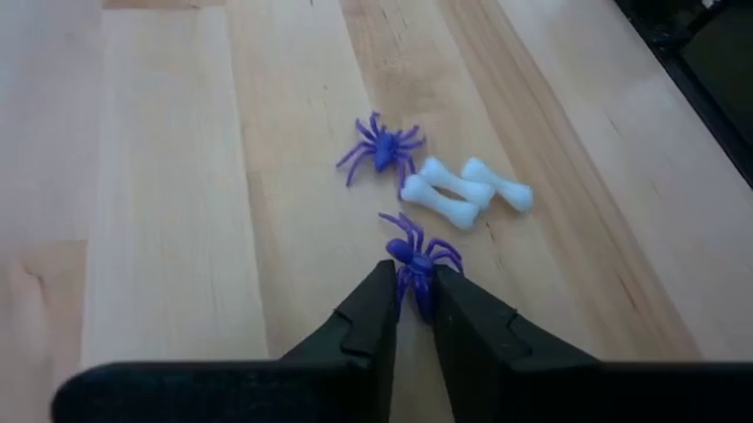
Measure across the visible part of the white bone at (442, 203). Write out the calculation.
Physical span ≈ 2.4 cm
Edge pixels: (405, 184), (474, 219)
Span in pixels = √((474 - 405)² + (219 - 184)²) = 77 px
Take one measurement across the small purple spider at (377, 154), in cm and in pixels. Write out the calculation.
Physical span ≈ 2.0 cm
Edge pixels: (355, 147), (414, 166)
Span in pixels = √((414 - 355)² + (166 - 147)²) = 62 px
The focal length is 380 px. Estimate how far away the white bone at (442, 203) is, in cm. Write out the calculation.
Depth = focal length × physical span / span in pixels = 380 × 2.4 / 77 = 11.8 cm
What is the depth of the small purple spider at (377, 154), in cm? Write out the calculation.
Depth = focal length × physical span / span in pixels = 380 × 2.0 / 62 = 12.3 cm
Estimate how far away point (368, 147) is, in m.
0.126
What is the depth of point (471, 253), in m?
0.116
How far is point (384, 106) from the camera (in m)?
0.135
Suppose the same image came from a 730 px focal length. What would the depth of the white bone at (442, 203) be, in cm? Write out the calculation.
Depth = focal length × physical span / span in pixels = 730 × 2.4 / 77 = 22.8 cm
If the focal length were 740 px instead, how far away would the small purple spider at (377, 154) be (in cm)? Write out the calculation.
Depth = focal length × physical span / span in pixels = 740 × 2.0 / 62 = 23.9 cm
